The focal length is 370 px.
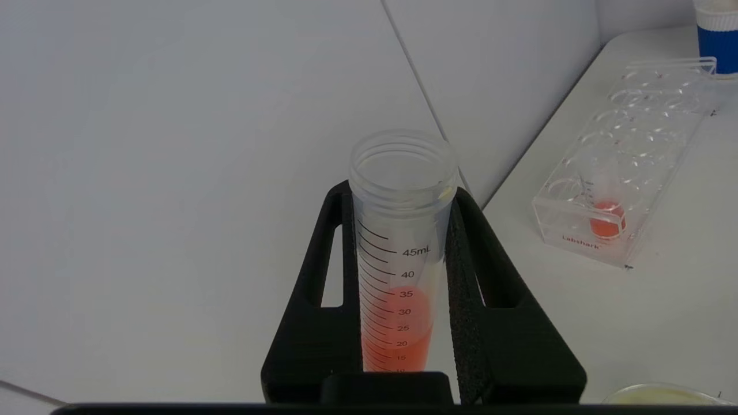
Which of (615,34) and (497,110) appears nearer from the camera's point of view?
(497,110)

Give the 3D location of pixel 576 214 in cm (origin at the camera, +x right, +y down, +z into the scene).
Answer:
(21.0, 0.9, 36.7)

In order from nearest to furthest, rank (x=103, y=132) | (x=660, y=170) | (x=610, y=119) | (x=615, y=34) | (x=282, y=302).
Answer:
(x=103, y=132), (x=282, y=302), (x=660, y=170), (x=610, y=119), (x=615, y=34)

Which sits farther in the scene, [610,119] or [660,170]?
[610,119]

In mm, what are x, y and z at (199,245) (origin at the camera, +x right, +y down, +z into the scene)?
(-135, 33, 301)

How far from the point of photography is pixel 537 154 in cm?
52.2

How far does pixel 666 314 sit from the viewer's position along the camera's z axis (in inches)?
13.01

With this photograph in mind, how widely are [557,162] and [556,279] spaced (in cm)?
17.7

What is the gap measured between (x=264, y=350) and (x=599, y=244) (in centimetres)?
34.9

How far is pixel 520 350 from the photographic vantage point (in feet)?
0.222

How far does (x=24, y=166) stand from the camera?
0.741 ft

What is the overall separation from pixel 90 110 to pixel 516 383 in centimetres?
29.1

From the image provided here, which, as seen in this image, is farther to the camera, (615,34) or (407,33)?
(615,34)

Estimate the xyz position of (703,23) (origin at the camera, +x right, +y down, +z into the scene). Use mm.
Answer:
(412, -221, 451)

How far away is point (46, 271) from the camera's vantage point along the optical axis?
9.54 inches

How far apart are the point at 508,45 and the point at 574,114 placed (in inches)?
5.89

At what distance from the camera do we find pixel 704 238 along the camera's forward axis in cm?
35.6

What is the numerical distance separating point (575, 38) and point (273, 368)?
72.0 centimetres

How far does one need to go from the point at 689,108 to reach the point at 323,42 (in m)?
0.450

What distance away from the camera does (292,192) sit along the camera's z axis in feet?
1.127

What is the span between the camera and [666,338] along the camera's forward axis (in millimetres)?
320

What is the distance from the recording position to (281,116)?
32.4 cm

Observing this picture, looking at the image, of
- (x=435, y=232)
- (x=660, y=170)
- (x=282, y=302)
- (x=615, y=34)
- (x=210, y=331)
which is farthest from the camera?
(x=615, y=34)
